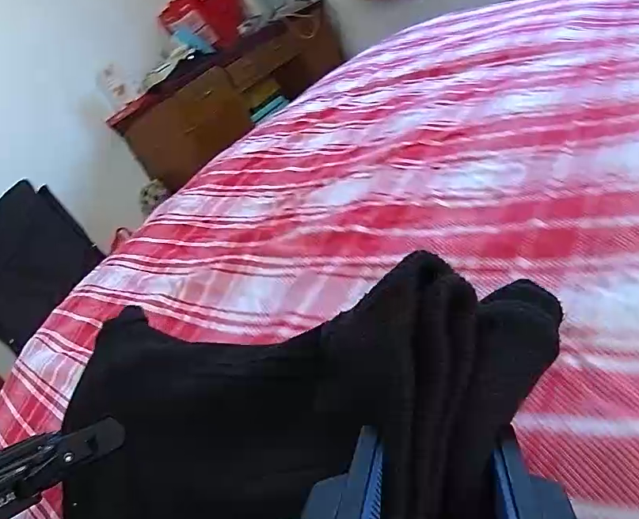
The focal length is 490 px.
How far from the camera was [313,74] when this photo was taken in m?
2.422

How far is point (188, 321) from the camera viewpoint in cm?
48.2

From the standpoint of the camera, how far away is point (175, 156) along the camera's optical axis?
7.015 feet

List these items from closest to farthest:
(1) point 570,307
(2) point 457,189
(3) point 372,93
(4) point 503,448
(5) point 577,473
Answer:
(4) point 503,448 < (5) point 577,473 < (1) point 570,307 < (2) point 457,189 < (3) point 372,93

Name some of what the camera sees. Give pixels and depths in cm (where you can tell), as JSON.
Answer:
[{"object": "dark suitcase", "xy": [24, 257], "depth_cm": 185.8}, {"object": "desk", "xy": [222, 99], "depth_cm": 206.3}, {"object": "pants", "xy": [238, 422]}]

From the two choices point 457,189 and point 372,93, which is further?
point 372,93

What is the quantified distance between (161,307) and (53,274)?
168.1 centimetres

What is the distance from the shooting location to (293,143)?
0.779m

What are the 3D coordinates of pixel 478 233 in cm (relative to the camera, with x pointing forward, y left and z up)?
(35.4, -11.9, 2.1)

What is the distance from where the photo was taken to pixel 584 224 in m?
0.299

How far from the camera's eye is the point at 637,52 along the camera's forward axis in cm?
50.5

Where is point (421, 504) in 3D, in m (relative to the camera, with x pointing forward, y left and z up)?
(0.095, -0.021, -0.054)

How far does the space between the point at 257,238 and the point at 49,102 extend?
2.064m

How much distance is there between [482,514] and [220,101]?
7.093ft

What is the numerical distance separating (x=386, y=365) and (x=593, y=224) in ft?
0.833

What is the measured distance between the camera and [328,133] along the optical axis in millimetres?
754

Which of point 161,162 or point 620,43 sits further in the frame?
point 161,162

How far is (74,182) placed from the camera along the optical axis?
2.126m
